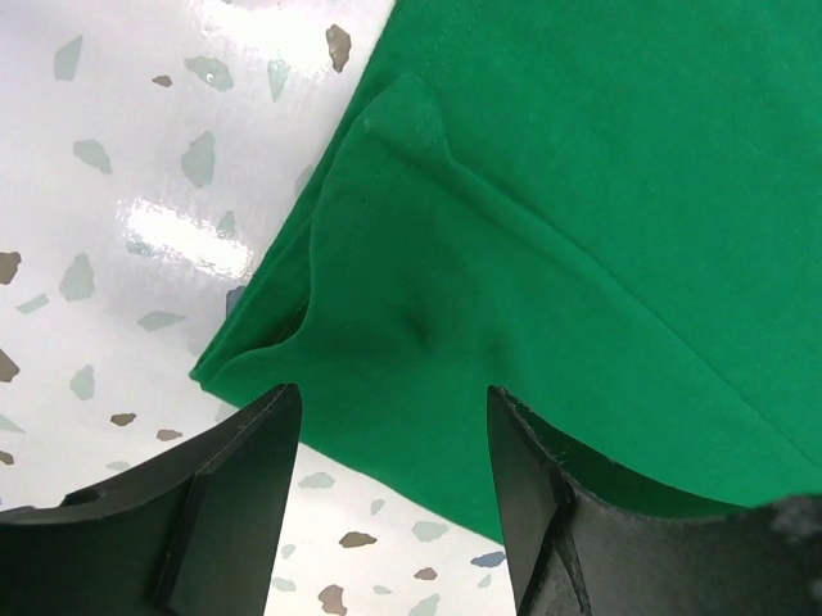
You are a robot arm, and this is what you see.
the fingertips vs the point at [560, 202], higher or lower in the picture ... Lower.
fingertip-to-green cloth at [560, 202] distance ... 89 mm.
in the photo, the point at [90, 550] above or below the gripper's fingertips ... Below.
